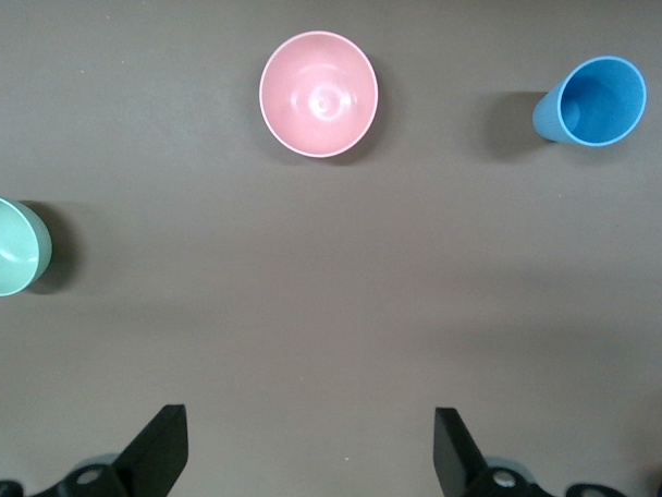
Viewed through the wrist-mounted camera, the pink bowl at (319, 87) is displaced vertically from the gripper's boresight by 9.1 inches up.
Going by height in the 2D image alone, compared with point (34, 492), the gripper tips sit higher.
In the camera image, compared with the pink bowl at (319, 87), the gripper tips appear lower.
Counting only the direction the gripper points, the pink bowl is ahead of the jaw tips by 14.9 inches.
